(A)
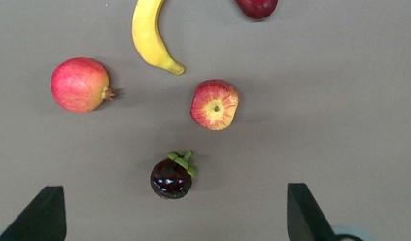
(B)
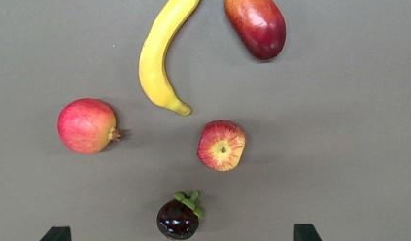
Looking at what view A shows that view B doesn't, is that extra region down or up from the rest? down
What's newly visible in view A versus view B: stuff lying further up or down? down
